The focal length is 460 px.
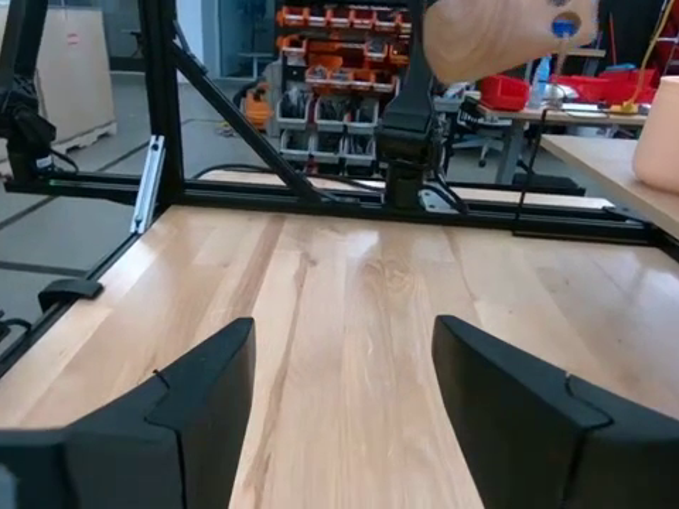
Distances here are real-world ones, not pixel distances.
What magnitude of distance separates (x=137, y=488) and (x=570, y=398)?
0.059 m

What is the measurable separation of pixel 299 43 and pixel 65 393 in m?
2.168

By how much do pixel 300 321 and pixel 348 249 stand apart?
176 mm

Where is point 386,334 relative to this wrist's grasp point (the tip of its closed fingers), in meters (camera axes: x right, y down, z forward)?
(0.044, 0.059, 0.341)

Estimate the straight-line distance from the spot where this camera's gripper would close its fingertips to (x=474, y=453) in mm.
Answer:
37

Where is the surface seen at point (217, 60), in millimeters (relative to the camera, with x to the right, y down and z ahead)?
(-1375, -2174, 5007)

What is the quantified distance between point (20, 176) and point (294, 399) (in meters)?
0.622

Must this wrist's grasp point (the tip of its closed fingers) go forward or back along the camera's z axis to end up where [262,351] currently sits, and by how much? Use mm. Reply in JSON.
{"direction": "forward", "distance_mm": 302}

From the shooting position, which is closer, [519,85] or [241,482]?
[241,482]

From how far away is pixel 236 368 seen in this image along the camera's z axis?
8.2 centimetres

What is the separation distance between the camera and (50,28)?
3214mm

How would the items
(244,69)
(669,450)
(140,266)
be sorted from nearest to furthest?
(669,450), (140,266), (244,69)

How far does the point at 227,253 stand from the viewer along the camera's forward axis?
0.573 metres

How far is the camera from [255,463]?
307mm

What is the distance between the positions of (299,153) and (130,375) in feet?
6.653

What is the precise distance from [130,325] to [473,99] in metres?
2.243

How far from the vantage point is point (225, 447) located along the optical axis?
0.254 feet

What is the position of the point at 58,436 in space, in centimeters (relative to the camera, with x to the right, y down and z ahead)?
(-2.2, 1.4, 3.4)

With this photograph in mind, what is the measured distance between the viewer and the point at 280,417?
34.5 centimetres

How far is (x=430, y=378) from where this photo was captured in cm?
40.1

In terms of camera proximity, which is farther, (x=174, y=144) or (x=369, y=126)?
(x=369, y=126)

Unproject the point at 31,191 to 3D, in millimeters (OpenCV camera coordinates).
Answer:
(-499, -102, 696)

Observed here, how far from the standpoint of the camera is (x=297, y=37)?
218.2 cm

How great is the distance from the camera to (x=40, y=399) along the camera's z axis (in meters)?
0.334

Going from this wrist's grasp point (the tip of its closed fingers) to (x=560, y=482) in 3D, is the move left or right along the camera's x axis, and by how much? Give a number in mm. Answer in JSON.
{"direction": "right", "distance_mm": 29}

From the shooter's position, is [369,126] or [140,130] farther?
[140,130]

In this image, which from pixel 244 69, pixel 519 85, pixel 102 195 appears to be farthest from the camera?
pixel 244 69
